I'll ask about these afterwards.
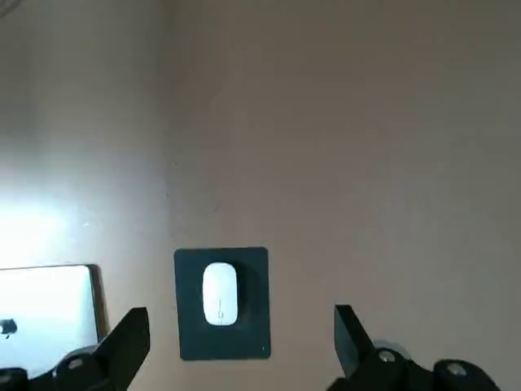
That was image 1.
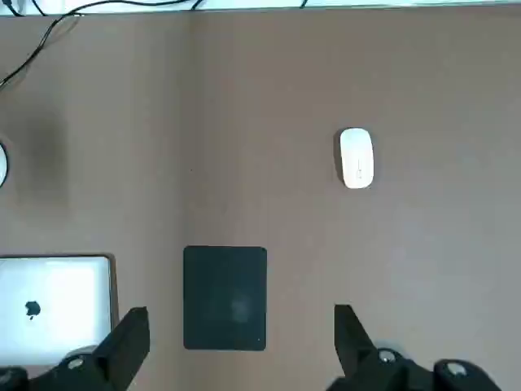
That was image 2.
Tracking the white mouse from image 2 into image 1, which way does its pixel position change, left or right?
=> left
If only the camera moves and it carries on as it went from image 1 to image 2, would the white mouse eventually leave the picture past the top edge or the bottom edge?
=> the top edge
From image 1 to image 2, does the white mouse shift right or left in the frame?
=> right
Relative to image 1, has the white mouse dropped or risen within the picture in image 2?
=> risen
